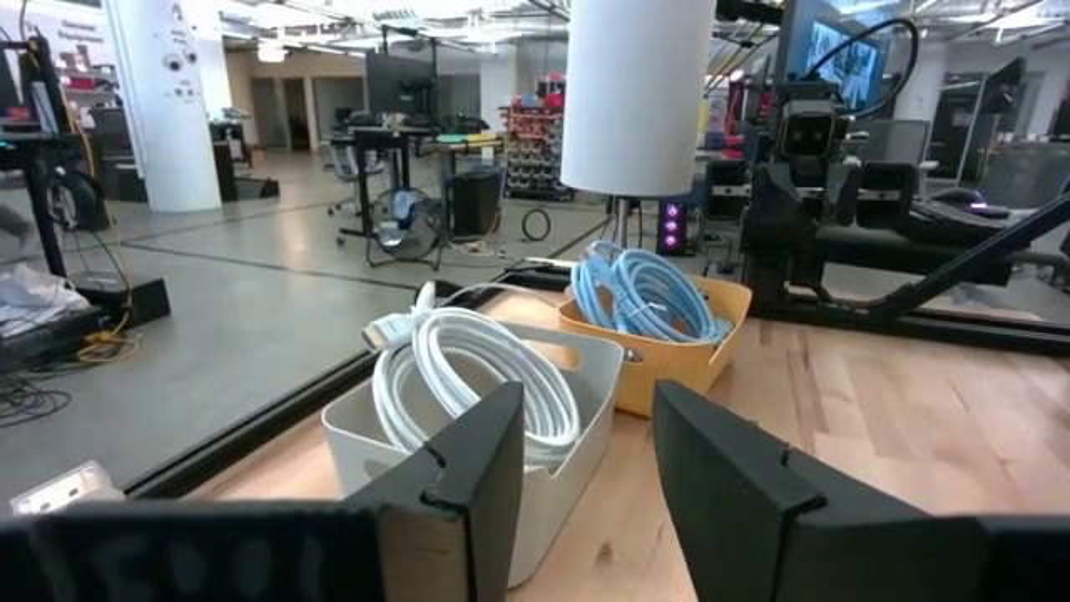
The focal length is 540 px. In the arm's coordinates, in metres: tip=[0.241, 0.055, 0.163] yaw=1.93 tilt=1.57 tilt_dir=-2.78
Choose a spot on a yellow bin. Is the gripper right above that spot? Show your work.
Yellow bin: at (689, 362)
Where the gripper would land: below the image
Offset right in the image ≈ 0.101 m
Offset up in the image ≈ 0.276 m
Image right, in the arm's axes = (cos(yaw), sin(yaw)) = (cos(1.93), sin(1.93)) = (-0.352, 0.936)
Image up, in the arm's axes = (-sin(yaw), cos(yaw)) = (-0.936, -0.352)
Move = offset right × image right + offset up × image up = 0.101 × (-0.352, 0.936) + 0.276 × (-0.936, -0.352) = (-0.294, -0.003) m
Goal = tip + move = (0.241, 0.055) + (-0.294, -0.003) = (-0.053, 0.052) m
Distance to move = √((-0.294)² + (-0.003)²) = 0.294 m
Lined up (within 0.02 m)? 0.294 ≥ 0.02, so no
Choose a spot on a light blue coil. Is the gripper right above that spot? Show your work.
Light blue coil: at (659, 301)
Where the gripper would land: below the image
Offset right in the image ≈ 0.095 m
Offset up in the image ≈ 0.364 m
Image right, in the arm's axes = (cos(yaw), sin(yaw)) = (cos(1.93), sin(1.93)) = (-0.352, 0.936)
Image up, in the arm's axes = (-sin(yaw), cos(yaw)) = (-0.936, -0.352)
Move = offset right × image right + offset up × image up = 0.095 × (-0.352, 0.936) + 0.364 × (-0.936, -0.352) = (-0.374, -0.039) m
Goal = tip + move = (0.241, 0.055) + (-0.374, -0.039) = (-0.133, 0.016) m
Distance to move = √((-0.374)² + (-0.039)²) = 0.376 m
Lined up (within 0.02 m)? 0.376 ≥ 0.02, so no
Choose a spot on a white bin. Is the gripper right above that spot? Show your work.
White bin: at (365, 450)
Where the gripper would land: below the image
Offset right in the image ≈ -0.101 m
Offset up in the image ≈ 0.137 m
Image right, in the arm's axes = (cos(yaw), sin(yaw)) = (cos(1.93), sin(1.93)) = (-0.352, 0.936)
Image up, in the arm's axes = (-sin(yaw), cos(yaw)) = (-0.936, -0.352)
Move = offset right × image right + offset up × image up = -0.101 × (-0.352, 0.936) + 0.137 × (-0.936, -0.352) = (-0.093, -0.143) m
Goal = tip + move = (0.241, 0.055) + (-0.093, -0.143) = (0.148, -0.088) m
Distance to move = √((-0.093)² + (-0.143)²) = 0.171 m
Lined up (within 0.02 m)? 0.171 ≥ 0.02, so no
